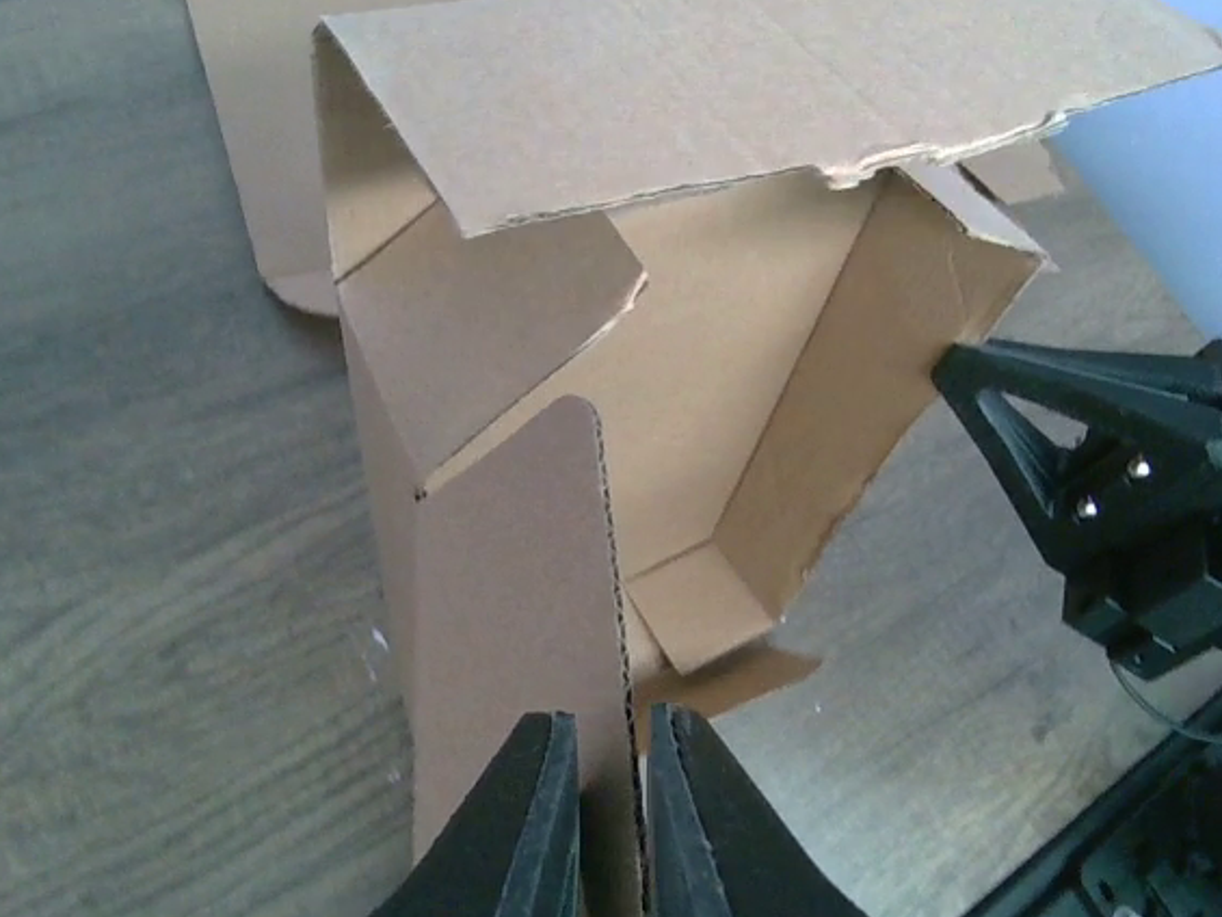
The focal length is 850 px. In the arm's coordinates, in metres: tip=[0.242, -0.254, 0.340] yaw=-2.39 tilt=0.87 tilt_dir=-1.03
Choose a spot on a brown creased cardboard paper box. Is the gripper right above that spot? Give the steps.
Brown creased cardboard paper box: at (665, 254)
Where the gripper would land: (444, 803)
Gap right in the picture ≈ 0.041 m
Gap up in the picture ≈ 0.145 m
Picture right, in the arm's axes = (cos(yaw), sin(yaw)) = (cos(-2.39), sin(-2.39)) = (-0.731, -0.683)
Picture up, in the arm's axes = (-sin(yaw), cos(yaw)) = (0.683, -0.731)
Move = gap right · picture right + gap up · picture up = 0.041 · (-0.731, -0.683) + 0.145 · (0.683, -0.731) = (0.069, -0.134) m
Goal = tip + move = (0.242, -0.254) + (0.069, -0.134) = (0.311, -0.388) m
Distance to move = √(0.069² + (-0.134)²) = 0.151 m
Lined up (within 0.02 m)? 0.151 ≥ 0.02, so no
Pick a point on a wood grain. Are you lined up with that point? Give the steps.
Wood grain: at (158, 762)
Where the gripper would land: (444, 803)
Gap right in the picture ≈ -0.127 m
Gap up in the picture ≈ 0.017 m
Picture right, in the arm's axes = (cos(yaw), sin(yaw)) = (cos(-2.39), sin(-2.39)) = (-0.731, -0.683)
Picture up, in the arm's axes = (-sin(yaw), cos(yaw)) = (0.683, -0.731)
Move = gap right · picture right + gap up · picture up = -0.127 · (-0.731, -0.683) + 0.017 · (0.683, -0.731) = (0.104, 0.074) m
Goal = tip + move = (0.242, -0.254) + (0.104, 0.074) = (0.346, -0.180) m
Distance to move = √(0.104² + 0.074²) = 0.128 m
Lined up (within 0.02 m)? 0.128 ≥ 0.02, so no
